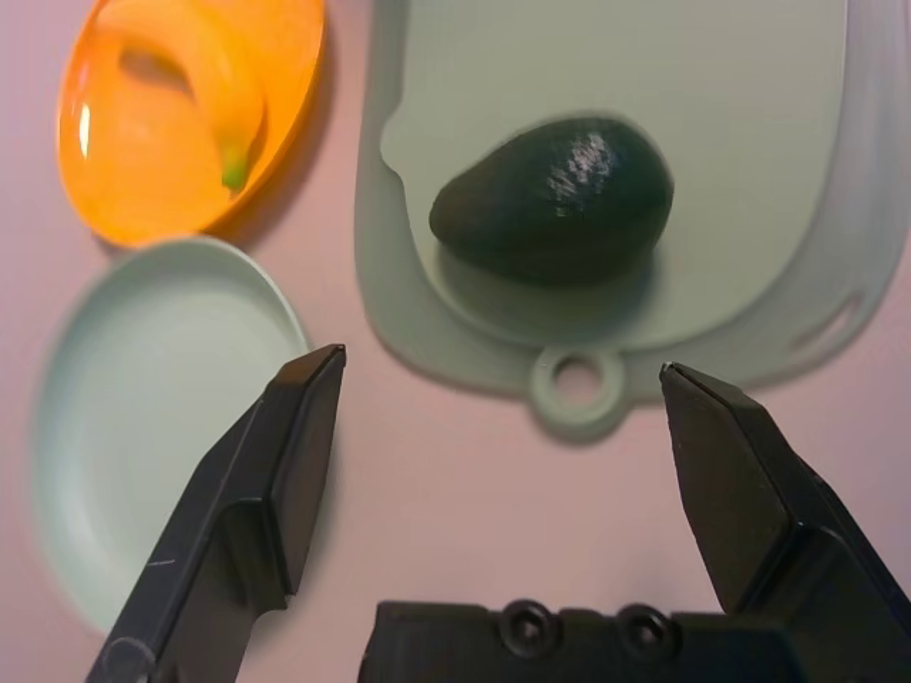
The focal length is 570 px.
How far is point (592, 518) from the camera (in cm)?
21.3
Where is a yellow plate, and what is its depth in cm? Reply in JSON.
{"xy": [140, 170], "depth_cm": 34.9}
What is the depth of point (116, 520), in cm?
30.8
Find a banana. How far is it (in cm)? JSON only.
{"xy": [178, 32], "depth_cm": 31.3}
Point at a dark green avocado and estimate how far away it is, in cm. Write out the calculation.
Location: (567, 205)
Edge pixels: (460, 258), (663, 157)
Apparent span = √((663 - 460)² + (258 - 157)²) = 227 px
True span ≈ 7.4 cm
Depth = focal length · true span / apparent span = 570 · 7.4 / 227 = 18.6 cm
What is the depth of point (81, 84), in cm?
36.0
